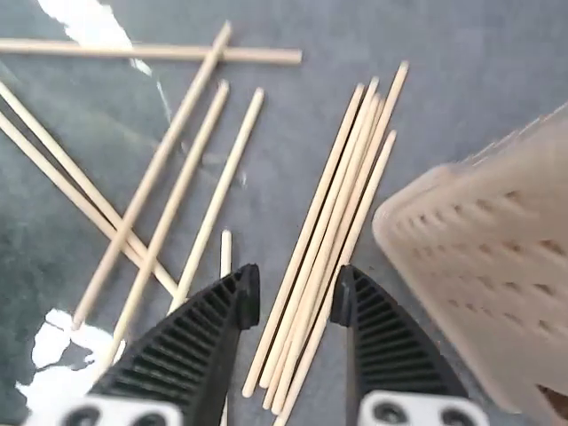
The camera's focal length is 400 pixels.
**Question:** Find the distance between the point at (411, 98) and the camera. I need it in cm.
**Answer:** 26.2

**Question:** What's the z-distance of the point at (380, 185) from the camera, in cm?
**Answer:** 24.8

**Question:** Along the viewing direction, how far away is the point at (535, 18), in cm?
**Answer:** 28.1

**Question:** Is the point at (471, 216) less than 6.3 centimeters from the camera?
**Answer:** no

**Question:** i need the depth for the point at (29, 315)
I need it in cm.
**Answer:** 21.7

**Question:** Based on this photo, what's the distance between the point at (535, 18) and the point at (380, 185), in cm?
**Answer:** 17.0

